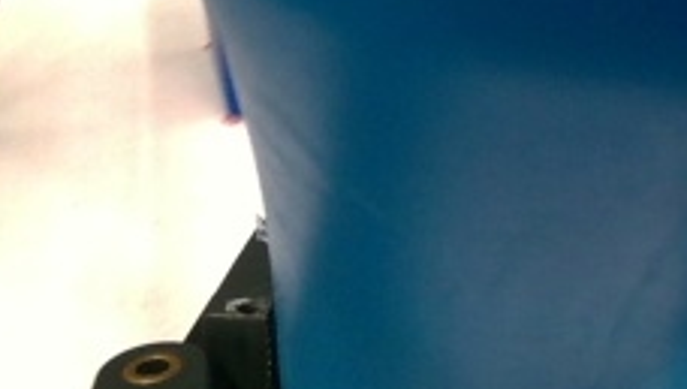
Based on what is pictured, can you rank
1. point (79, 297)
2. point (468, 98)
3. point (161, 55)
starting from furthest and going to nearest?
point (161, 55), point (79, 297), point (468, 98)

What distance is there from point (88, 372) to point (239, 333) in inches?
8.41

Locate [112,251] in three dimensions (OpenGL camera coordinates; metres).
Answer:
(-0.108, -0.027, -0.321)

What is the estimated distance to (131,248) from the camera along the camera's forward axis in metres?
0.32

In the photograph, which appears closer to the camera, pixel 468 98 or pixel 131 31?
pixel 468 98

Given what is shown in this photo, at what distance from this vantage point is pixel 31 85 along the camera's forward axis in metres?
0.43

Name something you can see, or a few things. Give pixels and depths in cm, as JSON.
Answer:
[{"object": "bottle", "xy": [528, 158], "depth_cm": 4.8}]

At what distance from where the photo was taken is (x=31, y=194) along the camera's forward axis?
352 mm

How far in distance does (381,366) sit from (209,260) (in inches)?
10.33

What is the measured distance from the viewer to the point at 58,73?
0.44 meters

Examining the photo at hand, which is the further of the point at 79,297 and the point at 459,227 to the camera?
the point at 79,297

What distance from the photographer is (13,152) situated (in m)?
0.38

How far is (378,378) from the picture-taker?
6.4 cm

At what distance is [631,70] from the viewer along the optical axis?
0.04m

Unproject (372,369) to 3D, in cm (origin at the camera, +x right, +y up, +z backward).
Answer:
(0.3, -1.7, -6.4)

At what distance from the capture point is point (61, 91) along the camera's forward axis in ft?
1.40

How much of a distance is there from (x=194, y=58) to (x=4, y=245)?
19.0cm
